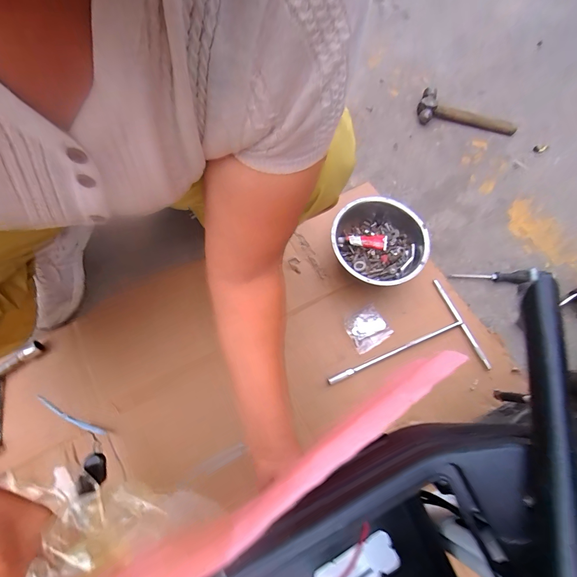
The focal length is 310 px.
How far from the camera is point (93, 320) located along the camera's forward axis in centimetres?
61.7

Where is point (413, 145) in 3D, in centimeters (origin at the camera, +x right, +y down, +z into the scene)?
(31.0, -35.4, 77.4)

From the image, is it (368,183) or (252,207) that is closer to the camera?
(252,207)

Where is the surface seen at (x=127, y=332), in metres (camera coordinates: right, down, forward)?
(-0.320, 0.088, 0.621)

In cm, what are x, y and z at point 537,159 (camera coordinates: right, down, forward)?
(62.3, -32.3, 78.0)

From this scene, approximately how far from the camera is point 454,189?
0.73m

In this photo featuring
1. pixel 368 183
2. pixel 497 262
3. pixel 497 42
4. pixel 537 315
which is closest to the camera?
pixel 537 315

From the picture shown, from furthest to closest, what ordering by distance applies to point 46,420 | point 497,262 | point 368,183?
point 368,183
point 497,262
point 46,420

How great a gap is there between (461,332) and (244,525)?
0.55m

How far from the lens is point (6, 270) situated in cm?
39.3

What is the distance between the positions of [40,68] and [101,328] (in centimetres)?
54.0

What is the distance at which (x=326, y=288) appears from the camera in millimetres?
640

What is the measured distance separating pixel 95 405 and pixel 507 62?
1.36 metres

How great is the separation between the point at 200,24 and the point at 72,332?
2.004 feet

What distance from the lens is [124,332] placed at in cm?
62.0

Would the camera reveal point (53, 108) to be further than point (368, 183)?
No

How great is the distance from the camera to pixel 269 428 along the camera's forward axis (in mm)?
380

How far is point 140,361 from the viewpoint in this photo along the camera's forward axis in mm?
609

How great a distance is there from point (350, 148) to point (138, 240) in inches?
19.03

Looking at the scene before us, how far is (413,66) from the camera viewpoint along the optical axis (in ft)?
2.99

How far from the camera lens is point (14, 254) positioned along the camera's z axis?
409 millimetres

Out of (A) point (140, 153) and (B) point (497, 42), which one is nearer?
(A) point (140, 153)

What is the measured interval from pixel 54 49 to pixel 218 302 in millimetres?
253
